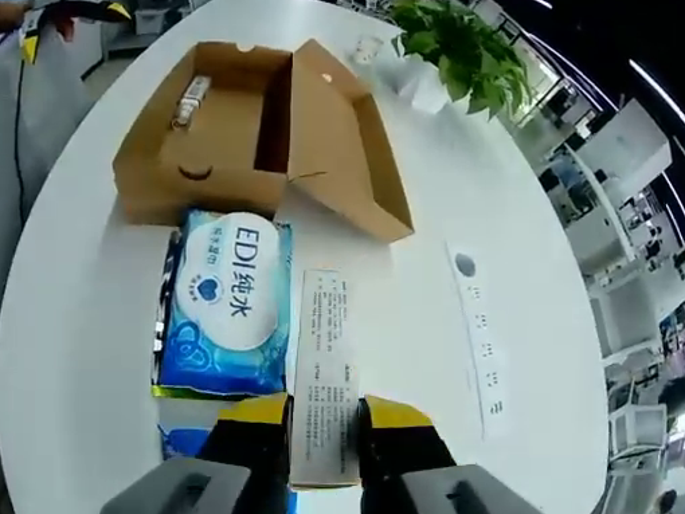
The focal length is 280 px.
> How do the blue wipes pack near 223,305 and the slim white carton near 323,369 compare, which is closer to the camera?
The slim white carton.
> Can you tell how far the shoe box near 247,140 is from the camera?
34.4 cm from the camera.
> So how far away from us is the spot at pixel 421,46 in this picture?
41.5 cm.
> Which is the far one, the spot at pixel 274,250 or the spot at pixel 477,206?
Looks like the spot at pixel 477,206.
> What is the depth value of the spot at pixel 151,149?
The camera is 24.7 cm from the spot at pixel 151,149.
